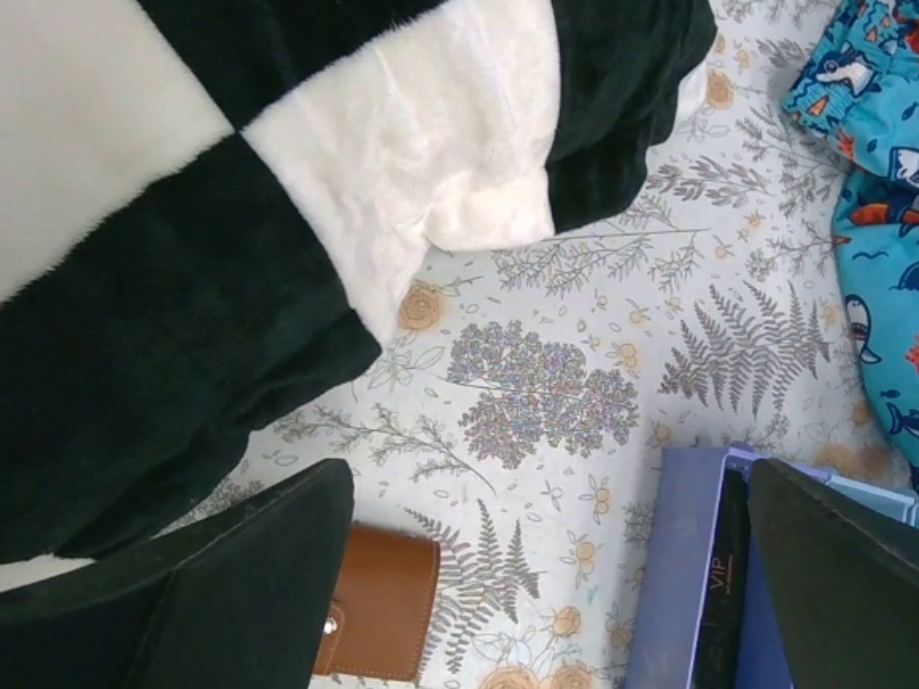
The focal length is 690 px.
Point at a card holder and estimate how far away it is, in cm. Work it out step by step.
Location: (382, 602)
Opposite edges: (365, 676), (401, 533)
Span in the image = sqrt((401 - 365)^2 + (676 - 533)^2) = 147 px
True span: about 7.3 cm
Distance = focal length * true span / span in the image = 690 * 7.3 / 147 = 34.3 cm
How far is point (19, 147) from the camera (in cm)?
17.0
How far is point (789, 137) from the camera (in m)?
0.529
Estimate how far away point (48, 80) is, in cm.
17.1
